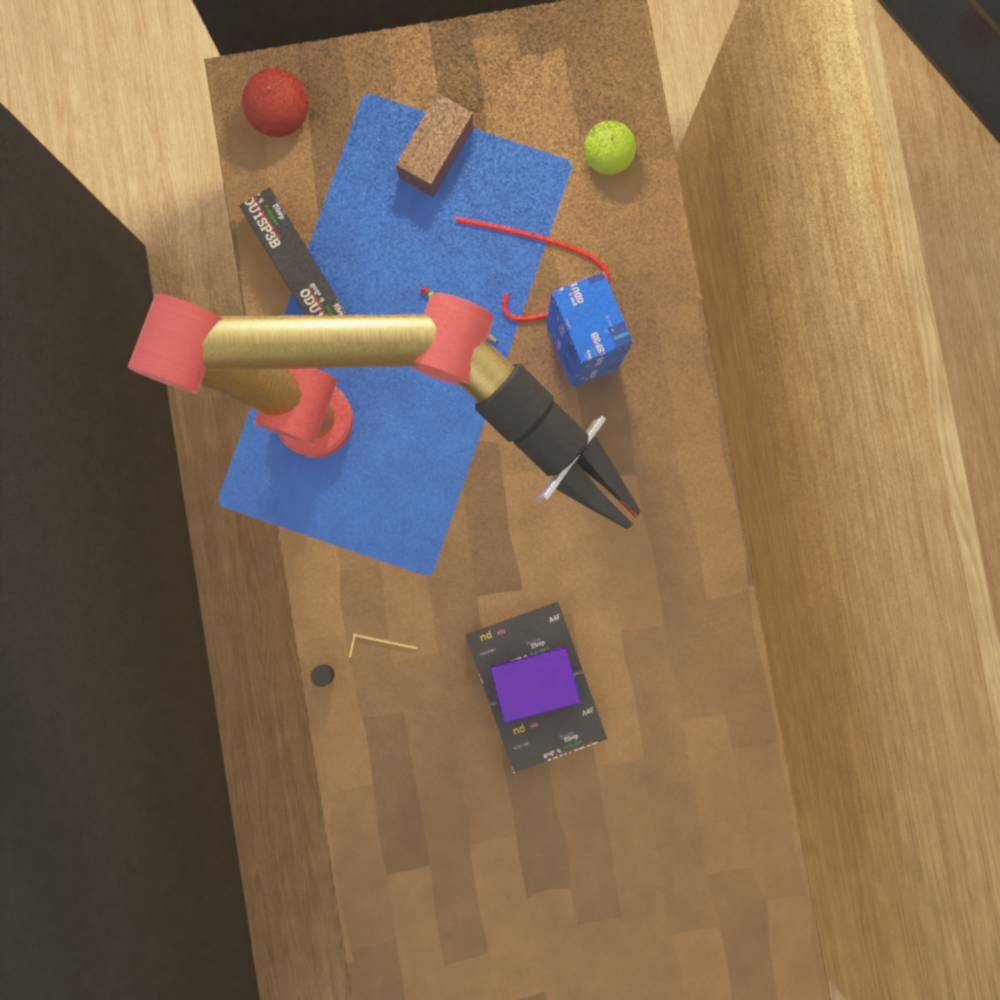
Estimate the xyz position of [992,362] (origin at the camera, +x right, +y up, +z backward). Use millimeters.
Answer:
(930, 260, -2385)

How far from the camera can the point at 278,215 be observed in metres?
1.584

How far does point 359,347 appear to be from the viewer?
131.6 cm

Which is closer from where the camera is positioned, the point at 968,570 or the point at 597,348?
the point at 968,570

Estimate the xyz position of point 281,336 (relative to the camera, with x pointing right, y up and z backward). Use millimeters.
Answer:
(-223, 167, -1291)

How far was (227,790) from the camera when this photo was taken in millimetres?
2315

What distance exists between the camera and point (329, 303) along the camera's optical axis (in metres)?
1.576

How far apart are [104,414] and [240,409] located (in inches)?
18.00

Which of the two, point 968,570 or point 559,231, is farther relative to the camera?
point 559,231

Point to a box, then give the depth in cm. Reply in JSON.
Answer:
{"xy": [290, 255], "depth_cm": 158.0}

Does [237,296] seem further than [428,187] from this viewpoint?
Yes

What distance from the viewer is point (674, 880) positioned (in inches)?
61.78

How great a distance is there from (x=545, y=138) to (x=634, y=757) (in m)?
0.801

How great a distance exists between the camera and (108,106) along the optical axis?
7.923ft

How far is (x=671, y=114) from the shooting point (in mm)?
2418

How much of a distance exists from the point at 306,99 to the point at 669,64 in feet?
3.486

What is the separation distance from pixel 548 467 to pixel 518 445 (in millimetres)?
41

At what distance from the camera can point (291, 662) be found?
2.339m
